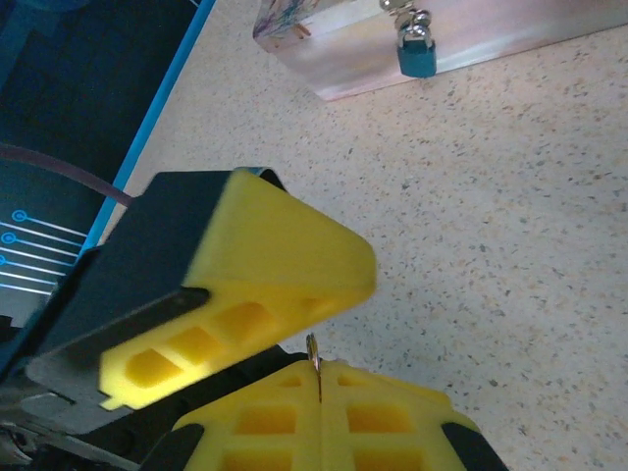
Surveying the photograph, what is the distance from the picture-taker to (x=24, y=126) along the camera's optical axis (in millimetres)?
545

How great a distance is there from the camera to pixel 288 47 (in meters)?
0.286

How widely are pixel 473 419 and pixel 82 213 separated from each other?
0.650 metres

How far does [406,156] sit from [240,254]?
0.228 metres

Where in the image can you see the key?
(312, 351)

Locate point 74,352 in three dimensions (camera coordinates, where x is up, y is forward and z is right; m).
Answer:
(-0.021, 0.072, -0.045)

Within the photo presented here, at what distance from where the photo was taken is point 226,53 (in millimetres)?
508

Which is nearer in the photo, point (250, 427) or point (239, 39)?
point (250, 427)

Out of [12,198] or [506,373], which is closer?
[506,373]

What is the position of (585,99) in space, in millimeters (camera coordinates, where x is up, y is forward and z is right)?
(79, 215, 153)

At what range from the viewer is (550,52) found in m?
0.235

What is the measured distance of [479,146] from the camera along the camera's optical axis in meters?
0.246

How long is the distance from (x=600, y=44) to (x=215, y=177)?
0.247m

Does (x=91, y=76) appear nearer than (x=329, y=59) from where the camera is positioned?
No

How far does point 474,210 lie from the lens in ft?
0.770

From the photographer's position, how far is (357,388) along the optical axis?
7.7cm

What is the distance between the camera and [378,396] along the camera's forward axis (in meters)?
0.073

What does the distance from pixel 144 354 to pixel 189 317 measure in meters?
0.020
